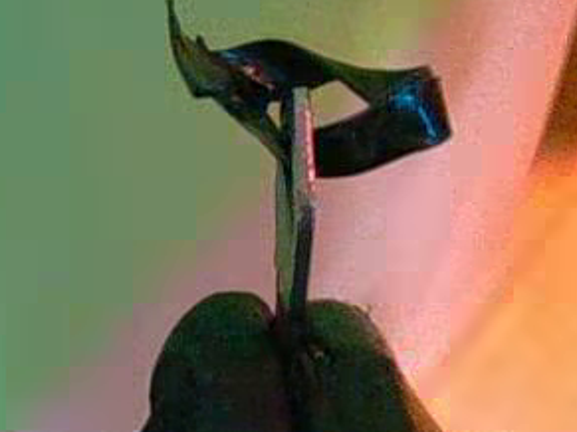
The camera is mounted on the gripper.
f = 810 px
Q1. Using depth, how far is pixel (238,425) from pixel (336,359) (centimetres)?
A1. 1.3 centimetres

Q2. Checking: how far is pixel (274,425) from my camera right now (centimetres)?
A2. 6.9 centimetres

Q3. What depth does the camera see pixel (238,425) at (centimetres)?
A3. 6.8 centimetres

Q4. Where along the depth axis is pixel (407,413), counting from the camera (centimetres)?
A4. 7.2 centimetres

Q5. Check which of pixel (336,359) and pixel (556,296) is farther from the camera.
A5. pixel (556,296)

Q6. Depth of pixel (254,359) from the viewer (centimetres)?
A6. 7.7 centimetres

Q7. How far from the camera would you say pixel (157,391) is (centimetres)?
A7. 8.3 centimetres

